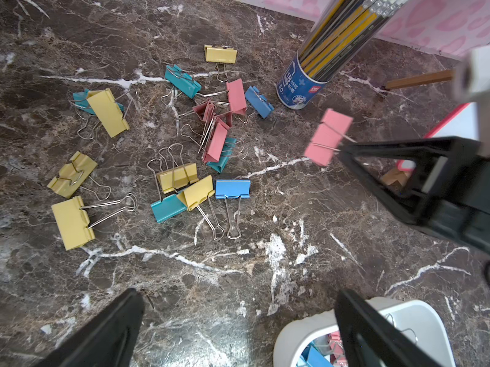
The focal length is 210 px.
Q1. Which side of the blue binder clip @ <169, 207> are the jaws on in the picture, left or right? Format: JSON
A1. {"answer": "right"}

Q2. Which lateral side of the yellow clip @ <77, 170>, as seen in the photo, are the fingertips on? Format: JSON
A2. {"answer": "right"}

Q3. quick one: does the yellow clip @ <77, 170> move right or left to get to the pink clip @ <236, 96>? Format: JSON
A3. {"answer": "right"}

